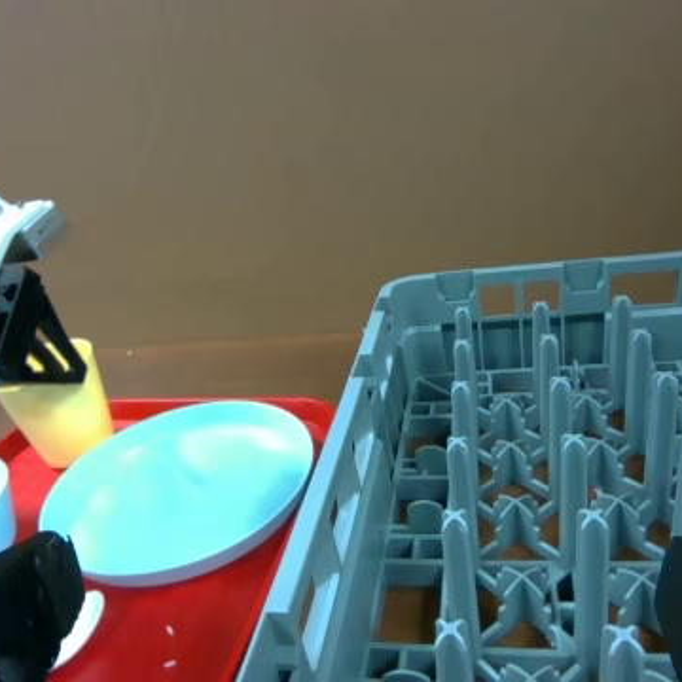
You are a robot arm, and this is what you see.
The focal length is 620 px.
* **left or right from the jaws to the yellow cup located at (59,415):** left
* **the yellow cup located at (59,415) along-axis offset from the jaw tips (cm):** 31.9
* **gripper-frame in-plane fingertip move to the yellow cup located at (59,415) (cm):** left: 22.9 and down: 17.0
